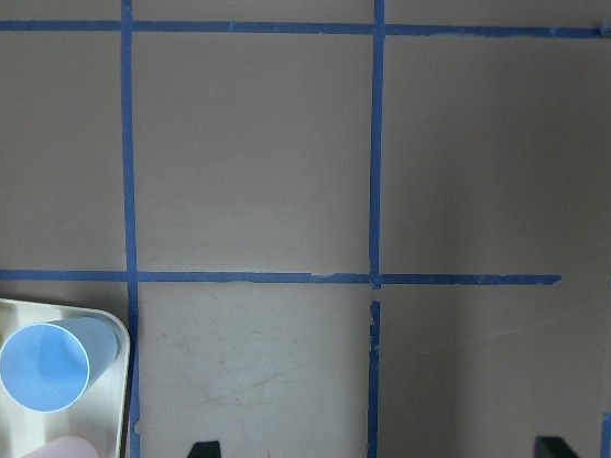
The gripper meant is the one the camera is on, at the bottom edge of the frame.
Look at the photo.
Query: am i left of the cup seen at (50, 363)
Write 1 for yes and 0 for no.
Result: 0
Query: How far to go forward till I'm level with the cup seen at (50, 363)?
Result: about 12.0 in
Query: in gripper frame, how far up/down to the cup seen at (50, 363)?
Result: 2.7 in down
